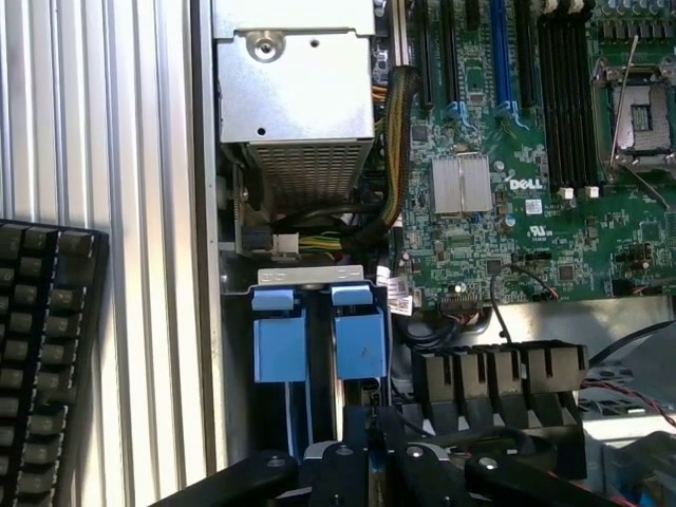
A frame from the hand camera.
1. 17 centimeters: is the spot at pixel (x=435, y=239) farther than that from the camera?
Yes.
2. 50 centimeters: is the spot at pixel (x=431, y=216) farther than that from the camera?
No.
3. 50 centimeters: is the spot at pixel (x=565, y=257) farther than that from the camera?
No.
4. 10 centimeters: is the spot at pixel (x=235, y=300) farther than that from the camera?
Yes.
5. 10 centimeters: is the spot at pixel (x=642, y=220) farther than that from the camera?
Yes.
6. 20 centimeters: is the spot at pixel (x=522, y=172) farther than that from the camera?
Yes.
